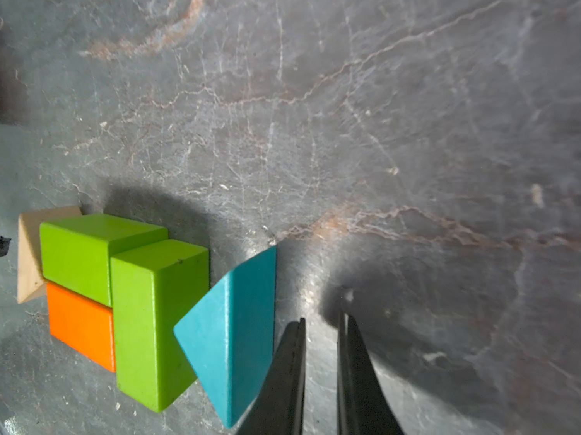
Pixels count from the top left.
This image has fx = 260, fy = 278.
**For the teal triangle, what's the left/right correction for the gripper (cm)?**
3.7 cm left

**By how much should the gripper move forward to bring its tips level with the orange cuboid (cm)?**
2.9 cm

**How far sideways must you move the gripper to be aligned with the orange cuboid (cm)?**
12.3 cm left

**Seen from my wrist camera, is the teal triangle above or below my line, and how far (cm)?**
0.6 cm up

